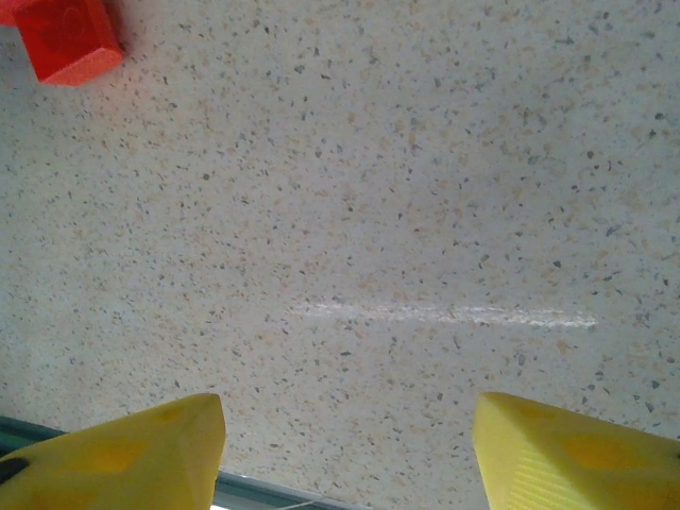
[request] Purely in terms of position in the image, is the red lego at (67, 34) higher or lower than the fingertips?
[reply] higher
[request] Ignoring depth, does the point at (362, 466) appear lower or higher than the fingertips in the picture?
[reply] lower
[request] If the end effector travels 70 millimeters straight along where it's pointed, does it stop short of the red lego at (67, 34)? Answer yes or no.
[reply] yes
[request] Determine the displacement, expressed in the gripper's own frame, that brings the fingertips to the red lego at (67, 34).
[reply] left by 12.3 centimeters, up by 8.1 centimeters, forward by 13.8 centimeters
